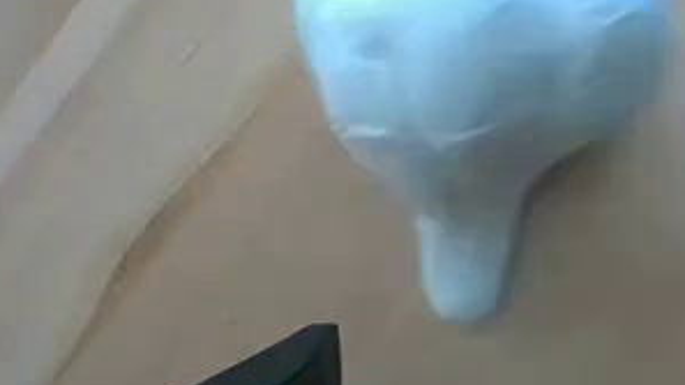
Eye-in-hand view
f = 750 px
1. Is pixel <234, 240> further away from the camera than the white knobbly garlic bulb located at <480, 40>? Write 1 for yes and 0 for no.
1
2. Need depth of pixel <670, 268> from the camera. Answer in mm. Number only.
134
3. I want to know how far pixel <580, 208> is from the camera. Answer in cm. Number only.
14.0
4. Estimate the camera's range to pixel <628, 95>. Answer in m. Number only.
0.103
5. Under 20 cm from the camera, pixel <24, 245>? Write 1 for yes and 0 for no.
1
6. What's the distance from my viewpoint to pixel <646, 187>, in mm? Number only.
137
